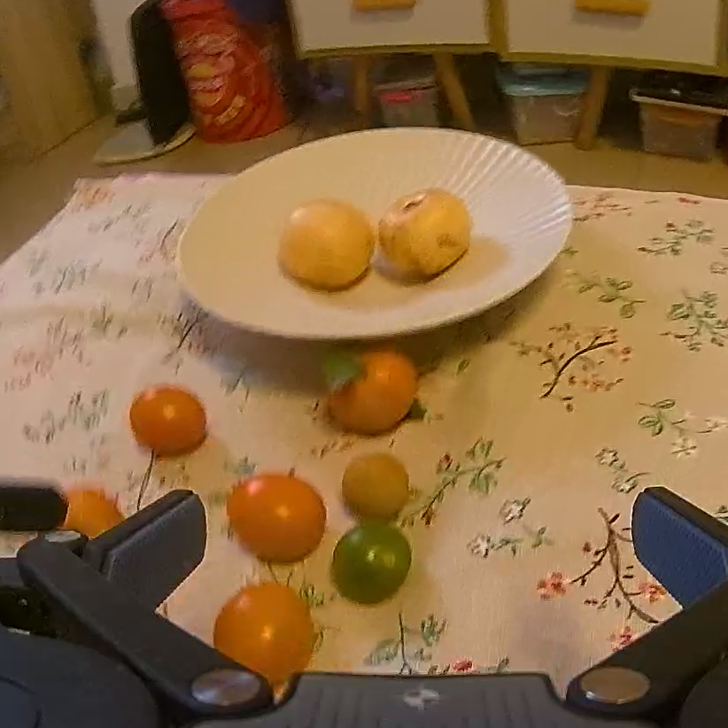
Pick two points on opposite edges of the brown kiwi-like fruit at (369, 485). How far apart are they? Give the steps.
Real size ≈ 2.6 cm
Edges: (341, 485), (410, 485)
Size in pixels = 410 - 341 = 69 px
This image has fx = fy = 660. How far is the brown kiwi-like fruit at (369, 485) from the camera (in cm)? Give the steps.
Depth = focal length * real size / size in pixels = 660 * 2.6 / 69 = 24.9 cm
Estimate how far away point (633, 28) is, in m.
0.95
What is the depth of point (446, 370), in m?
0.30
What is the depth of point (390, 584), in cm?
21.1
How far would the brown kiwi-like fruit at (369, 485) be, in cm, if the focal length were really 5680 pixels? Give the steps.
Depth = focal length * real size / size in pixels = 5680 * 2.6 / 69 = 214.0 cm
